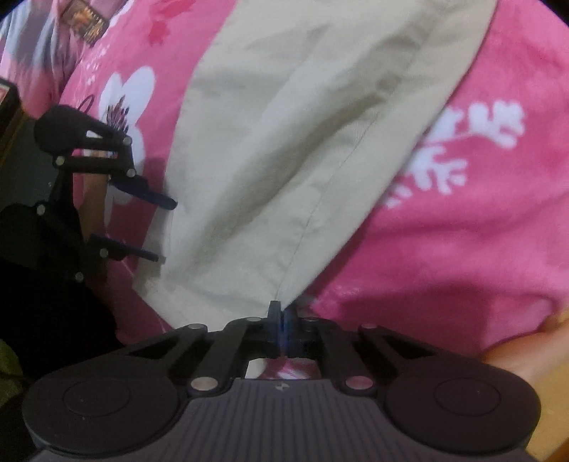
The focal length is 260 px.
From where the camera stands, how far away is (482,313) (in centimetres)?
10.1

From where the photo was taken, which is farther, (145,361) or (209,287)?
(209,287)

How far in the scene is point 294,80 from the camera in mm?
131

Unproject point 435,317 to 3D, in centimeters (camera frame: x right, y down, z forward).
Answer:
(7.5, 3.7, 11.2)

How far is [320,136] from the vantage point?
0.13 meters

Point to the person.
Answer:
(515, 359)

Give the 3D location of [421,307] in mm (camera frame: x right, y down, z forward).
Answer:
(68, 32, 114)

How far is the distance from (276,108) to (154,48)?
0.710ft

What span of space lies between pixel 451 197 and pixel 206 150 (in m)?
0.15

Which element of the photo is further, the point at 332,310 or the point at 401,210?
the point at 332,310

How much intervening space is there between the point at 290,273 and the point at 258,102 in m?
0.10

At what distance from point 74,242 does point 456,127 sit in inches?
9.10

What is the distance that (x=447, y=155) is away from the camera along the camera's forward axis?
0.339 ft

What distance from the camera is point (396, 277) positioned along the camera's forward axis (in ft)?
0.39

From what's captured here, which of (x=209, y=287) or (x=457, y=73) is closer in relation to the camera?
(x=457, y=73)

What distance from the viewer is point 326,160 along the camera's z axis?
0.13 m

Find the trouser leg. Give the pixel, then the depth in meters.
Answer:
[284, 160], 0.139 meters

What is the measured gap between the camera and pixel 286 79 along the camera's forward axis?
135mm

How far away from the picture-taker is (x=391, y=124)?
0.11m
